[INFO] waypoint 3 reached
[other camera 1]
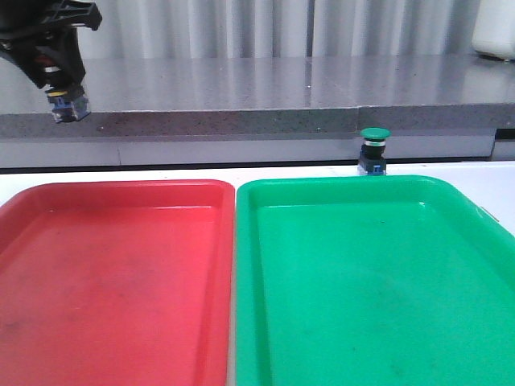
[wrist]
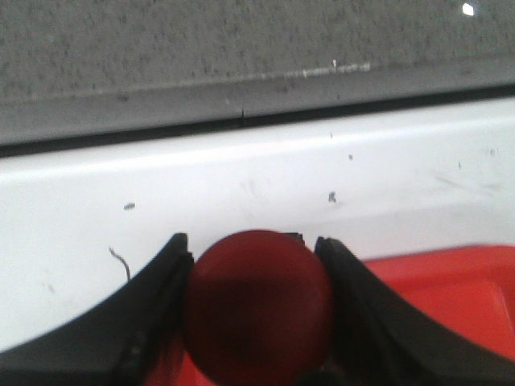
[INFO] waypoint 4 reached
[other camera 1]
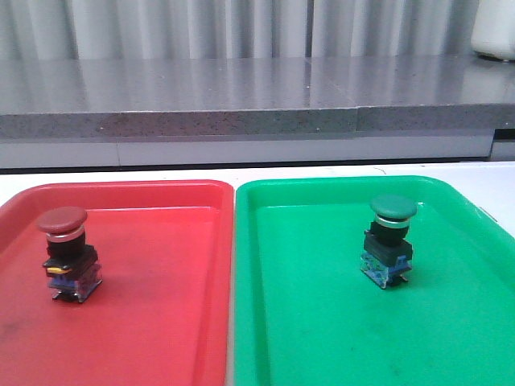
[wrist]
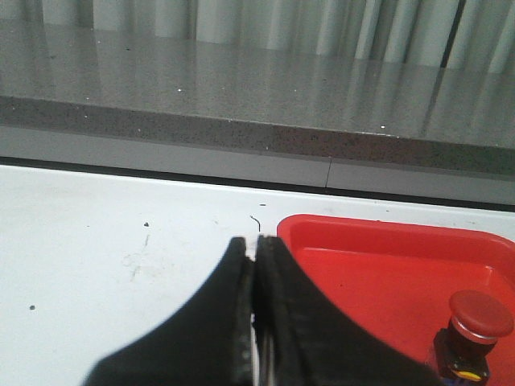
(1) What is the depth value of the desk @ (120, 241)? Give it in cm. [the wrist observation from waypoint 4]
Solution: 41.2
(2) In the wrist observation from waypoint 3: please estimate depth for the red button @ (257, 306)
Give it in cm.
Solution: 9.5
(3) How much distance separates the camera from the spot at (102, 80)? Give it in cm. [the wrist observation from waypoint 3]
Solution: 20.3
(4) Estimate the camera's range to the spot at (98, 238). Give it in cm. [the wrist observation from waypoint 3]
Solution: 27.5
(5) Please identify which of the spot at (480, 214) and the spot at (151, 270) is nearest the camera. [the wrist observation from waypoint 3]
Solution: spot at (151, 270)
